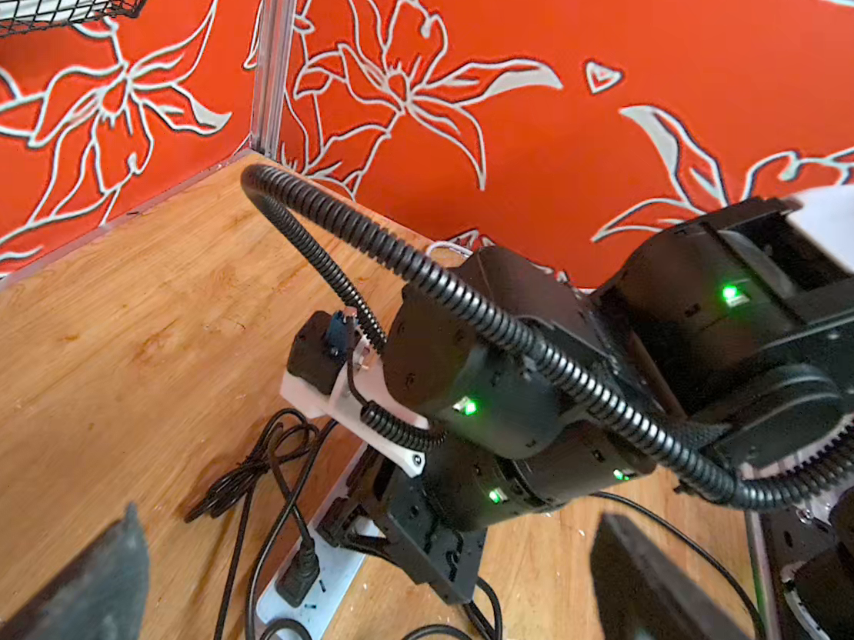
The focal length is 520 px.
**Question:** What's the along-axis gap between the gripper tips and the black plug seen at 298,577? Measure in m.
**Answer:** About 0.149 m

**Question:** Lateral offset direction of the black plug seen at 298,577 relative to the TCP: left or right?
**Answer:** Left

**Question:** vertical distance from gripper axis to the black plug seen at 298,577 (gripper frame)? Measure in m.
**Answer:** 0.244 m down

